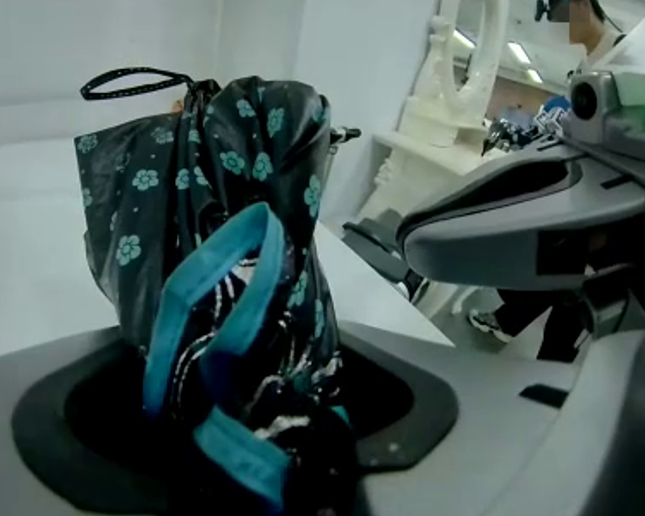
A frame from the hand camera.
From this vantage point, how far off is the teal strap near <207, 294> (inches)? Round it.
~3 in.
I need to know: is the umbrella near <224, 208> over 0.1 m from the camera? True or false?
False.
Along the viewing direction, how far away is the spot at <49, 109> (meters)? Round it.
~0.23 m.
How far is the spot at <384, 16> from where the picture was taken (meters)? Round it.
~0.61 m.
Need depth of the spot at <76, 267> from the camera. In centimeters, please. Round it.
~16 cm.
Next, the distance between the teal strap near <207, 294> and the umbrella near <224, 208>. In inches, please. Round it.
~1 in.
